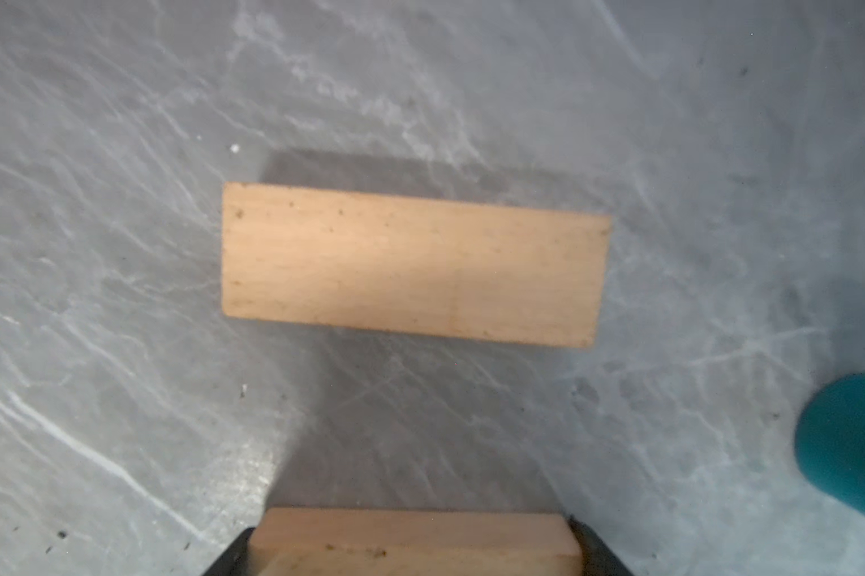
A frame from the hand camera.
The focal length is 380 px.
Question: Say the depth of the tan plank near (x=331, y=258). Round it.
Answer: Approximately 7cm

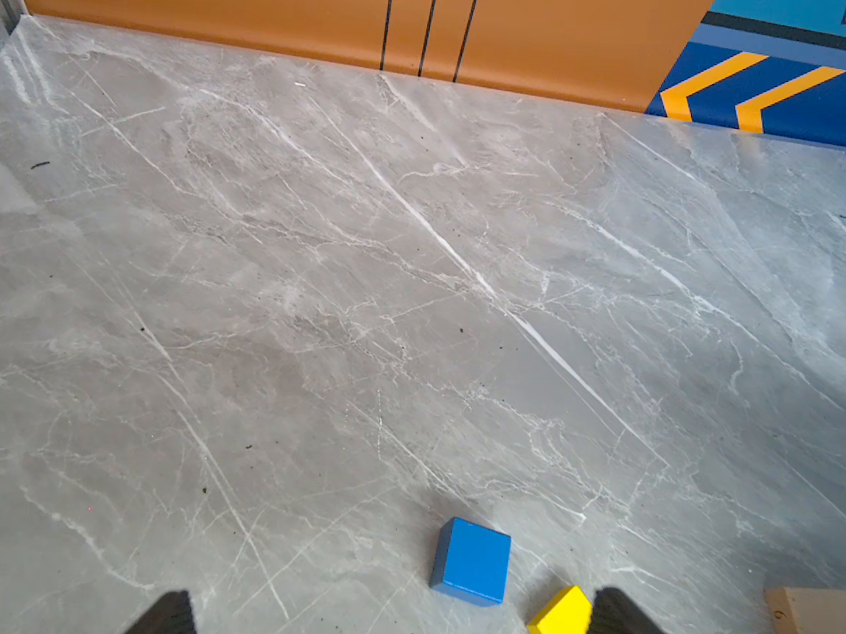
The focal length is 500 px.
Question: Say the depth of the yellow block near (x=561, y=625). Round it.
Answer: Approximately 24cm

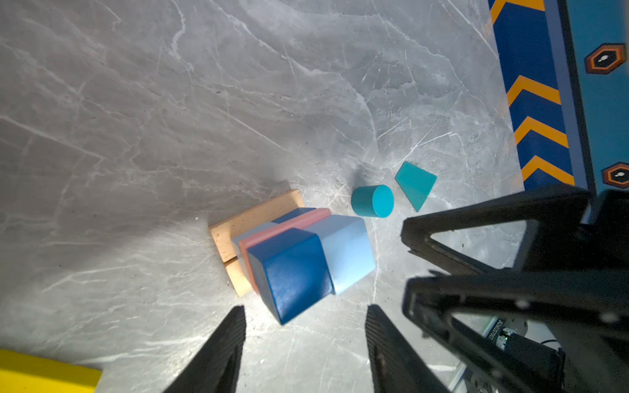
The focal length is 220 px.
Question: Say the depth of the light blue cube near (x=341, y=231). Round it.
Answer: Approximately 11cm

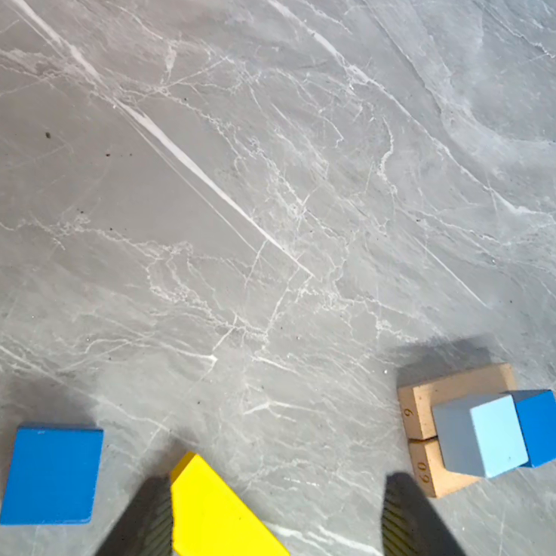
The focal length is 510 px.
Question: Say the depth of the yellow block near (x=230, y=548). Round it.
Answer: Approximately 21cm

